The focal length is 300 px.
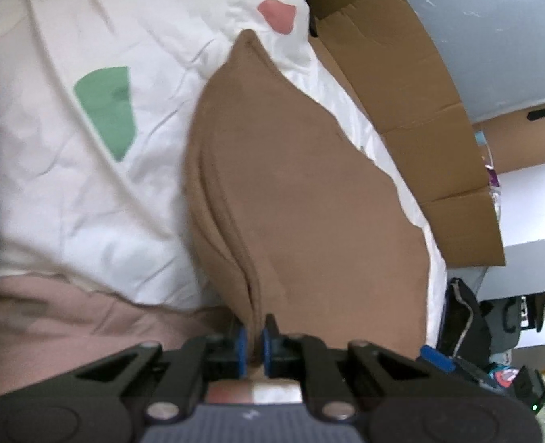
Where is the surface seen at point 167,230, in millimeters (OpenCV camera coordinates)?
(-74, 6, 200)

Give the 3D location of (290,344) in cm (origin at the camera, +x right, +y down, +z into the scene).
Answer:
(0.6, 4.2, 9.5)

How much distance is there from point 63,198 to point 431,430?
21.1cm

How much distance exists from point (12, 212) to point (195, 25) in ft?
0.838

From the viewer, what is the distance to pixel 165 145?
0.215 m

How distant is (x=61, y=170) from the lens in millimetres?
158

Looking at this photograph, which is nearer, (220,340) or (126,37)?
(220,340)

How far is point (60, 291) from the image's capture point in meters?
0.145

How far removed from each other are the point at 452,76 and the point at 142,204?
71.2cm

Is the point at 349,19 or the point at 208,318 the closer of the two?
the point at 208,318

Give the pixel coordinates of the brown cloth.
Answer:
[305,218]

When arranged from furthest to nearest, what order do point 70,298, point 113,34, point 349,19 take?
1. point 349,19
2. point 113,34
3. point 70,298

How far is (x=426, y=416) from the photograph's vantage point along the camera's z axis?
0.049m

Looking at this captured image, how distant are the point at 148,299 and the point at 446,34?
0.781 meters

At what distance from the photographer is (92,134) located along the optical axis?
0.572 feet

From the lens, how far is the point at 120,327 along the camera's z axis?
0.168m

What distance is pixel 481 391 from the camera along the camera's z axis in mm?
54

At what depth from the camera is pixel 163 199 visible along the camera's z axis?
20.5 cm
